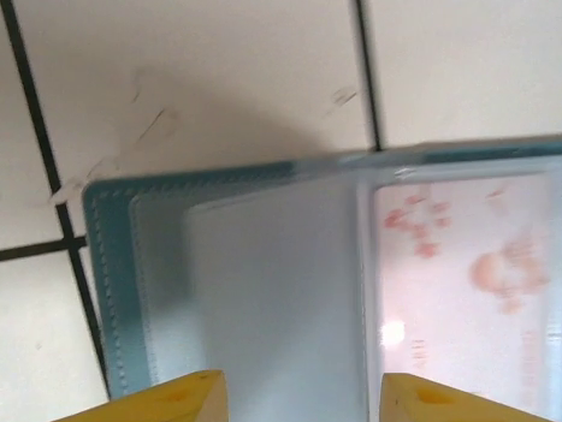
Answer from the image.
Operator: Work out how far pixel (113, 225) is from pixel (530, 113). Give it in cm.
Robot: around 13.3 centimeters
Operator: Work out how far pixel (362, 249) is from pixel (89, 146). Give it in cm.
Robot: around 8.9 centimeters
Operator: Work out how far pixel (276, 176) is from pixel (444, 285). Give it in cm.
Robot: around 6.4 centimeters
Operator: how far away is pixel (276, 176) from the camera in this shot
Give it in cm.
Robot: around 14.8 centimeters
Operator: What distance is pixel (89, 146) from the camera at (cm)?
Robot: around 14.5 centimeters
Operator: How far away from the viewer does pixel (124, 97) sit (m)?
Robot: around 0.143 meters
